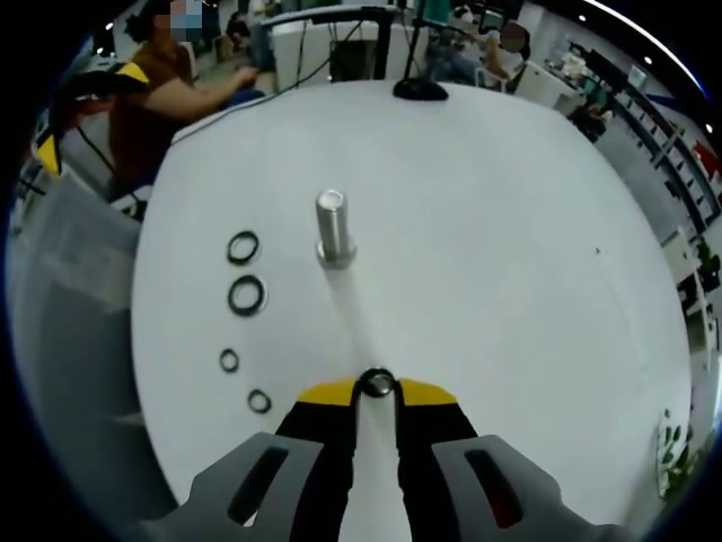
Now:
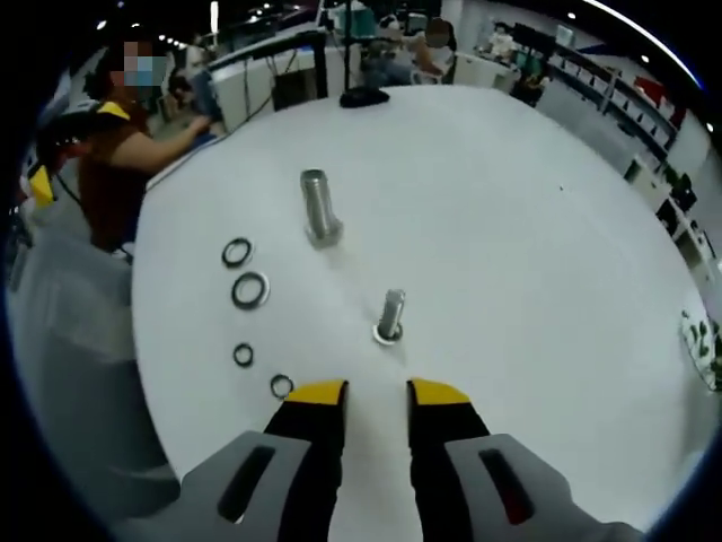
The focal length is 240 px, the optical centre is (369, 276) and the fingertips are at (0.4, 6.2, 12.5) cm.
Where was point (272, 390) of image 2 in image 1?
[249, 404]
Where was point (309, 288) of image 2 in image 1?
[307, 310]
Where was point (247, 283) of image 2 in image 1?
[245, 287]
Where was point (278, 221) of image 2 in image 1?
[292, 222]
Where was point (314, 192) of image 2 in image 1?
[330, 219]
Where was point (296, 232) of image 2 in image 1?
[307, 240]
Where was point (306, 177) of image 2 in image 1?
[324, 205]
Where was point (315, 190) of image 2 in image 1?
[331, 218]
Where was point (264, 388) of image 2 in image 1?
[243, 400]
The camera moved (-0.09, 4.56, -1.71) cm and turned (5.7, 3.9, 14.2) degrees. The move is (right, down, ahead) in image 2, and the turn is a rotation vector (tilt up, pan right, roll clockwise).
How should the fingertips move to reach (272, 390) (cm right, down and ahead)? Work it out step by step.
Match in image 1: (249, 404)
Lens distortion: too large to triangulate
Depth by eye ~ 14.1 cm
Right of the camera ~ -6.6 cm
Down from the camera ~ 7.8 cm
Offset = (right, down, depth) - fingertips = (-6.6, 7.8, 14.1) - (0.4, 6.2, 12.5) = (-7.0, 1.6, 1.6) cm
Is that point where the fingertips would close? no
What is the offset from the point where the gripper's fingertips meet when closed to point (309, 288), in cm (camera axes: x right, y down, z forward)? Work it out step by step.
Match in image 1: (307, 310)
Lens distortion: small
Without the rotation = (307, 310) rotated by (-5.7, -3.9, -14.2) degrees = (302, 352)
Parallax in y = 352 - 288 = 64 px
Pixels from centre = 352 - 276 = 76 px
Depth = (focal length * move down - pixels from centre * move ahead) / parallax = (240 * 4.56 - 76 * (-1.71)) / 64 = (1094.4 - (-129.96)) / 64 = 1224.36 / 64 = 19.1 cm
Right of the camera = (x - centre x) * depth / focal length = (309 - 369) * 19.1 / 240 = -4.8 cm
Down from the camera = (y - centre y) * depth / focal length = (288 - 276) * 19.1 / 240 = 1.0 cm
Offset = (right, down, depth) - fingertips = (-4.8, 1.0, 19.1) - (0.4, 6.2, 12.5) = (-5.2, -5.2, 6.6) cm
Is that point where the fingertips would close? no
